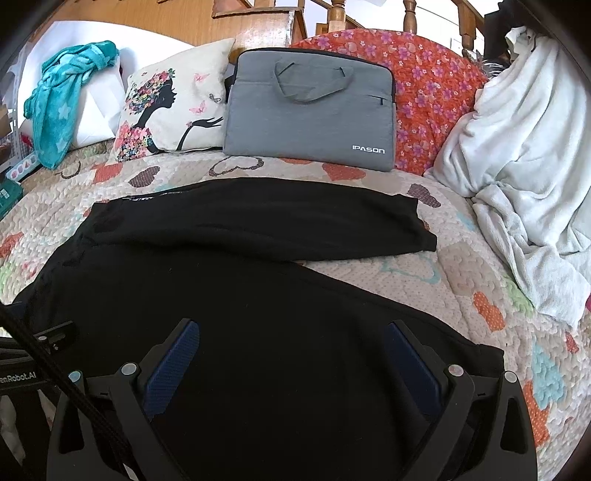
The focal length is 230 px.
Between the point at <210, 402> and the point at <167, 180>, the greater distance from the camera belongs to the point at <167, 180>.
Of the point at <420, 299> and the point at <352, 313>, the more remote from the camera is the point at <420, 299>.
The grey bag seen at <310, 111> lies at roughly 413 millimeters from the camera.
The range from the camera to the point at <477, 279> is 219 millimeters.
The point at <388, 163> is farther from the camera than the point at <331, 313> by 254 millimeters.
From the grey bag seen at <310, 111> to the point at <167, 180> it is 324 millimeters.
